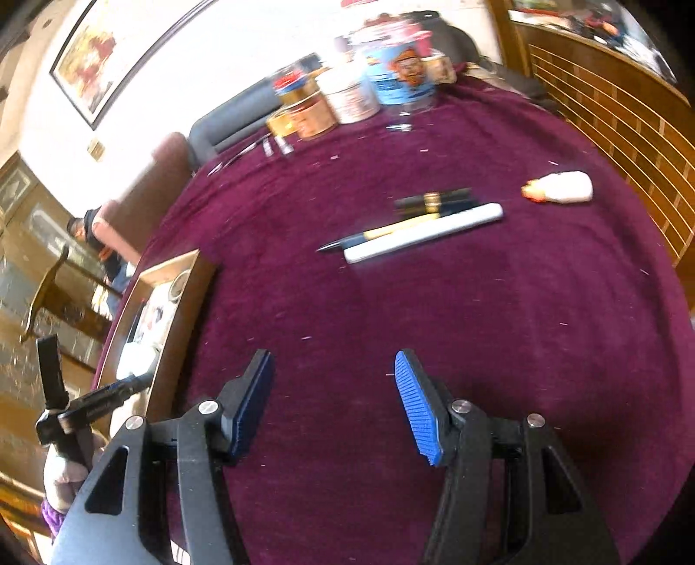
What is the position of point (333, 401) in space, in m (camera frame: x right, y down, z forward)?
(0.000, 0.085, 0.182)

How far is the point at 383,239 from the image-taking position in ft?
0.76

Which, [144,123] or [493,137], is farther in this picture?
[144,123]

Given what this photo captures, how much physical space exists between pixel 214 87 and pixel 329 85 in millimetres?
1525

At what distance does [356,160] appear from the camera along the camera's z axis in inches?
13.62

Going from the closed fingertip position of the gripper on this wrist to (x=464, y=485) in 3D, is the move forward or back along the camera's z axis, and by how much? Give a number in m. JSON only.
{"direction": "back", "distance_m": 0.087}

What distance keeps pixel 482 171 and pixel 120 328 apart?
1.887ft

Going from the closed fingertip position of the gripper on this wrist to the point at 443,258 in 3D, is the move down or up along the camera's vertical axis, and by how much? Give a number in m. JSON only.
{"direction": "up", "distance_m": 0.059}

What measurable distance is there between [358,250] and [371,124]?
11.39 inches

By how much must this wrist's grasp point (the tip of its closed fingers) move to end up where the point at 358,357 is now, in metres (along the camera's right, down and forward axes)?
(0.017, 0.017, 0.065)

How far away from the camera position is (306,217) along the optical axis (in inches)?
12.56

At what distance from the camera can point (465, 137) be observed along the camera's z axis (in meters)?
0.28

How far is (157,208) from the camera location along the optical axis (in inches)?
52.16

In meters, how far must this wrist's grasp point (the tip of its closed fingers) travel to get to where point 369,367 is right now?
0.07

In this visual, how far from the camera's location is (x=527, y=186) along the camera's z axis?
188 mm

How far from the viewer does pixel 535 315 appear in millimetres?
148

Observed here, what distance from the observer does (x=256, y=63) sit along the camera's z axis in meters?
1.17

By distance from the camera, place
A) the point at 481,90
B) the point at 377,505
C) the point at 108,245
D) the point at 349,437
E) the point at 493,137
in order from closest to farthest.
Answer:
1. the point at 377,505
2. the point at 349,437
3. the point at 493,137
4. the point at 481,90
5. the point at 108,245

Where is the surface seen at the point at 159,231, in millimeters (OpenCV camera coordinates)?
(-456, -139, 583)

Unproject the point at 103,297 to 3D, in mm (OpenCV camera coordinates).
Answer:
(-1859, 96, 1568)

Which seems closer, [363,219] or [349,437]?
[349,437]

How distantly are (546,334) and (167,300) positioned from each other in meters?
0.46

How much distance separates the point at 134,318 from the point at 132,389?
0.20m

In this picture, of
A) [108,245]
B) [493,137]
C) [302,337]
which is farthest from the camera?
[108,245]

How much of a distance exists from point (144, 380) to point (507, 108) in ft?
1.88

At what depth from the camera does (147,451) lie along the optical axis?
0.06 meters

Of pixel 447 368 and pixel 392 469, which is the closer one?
pixel 392 469
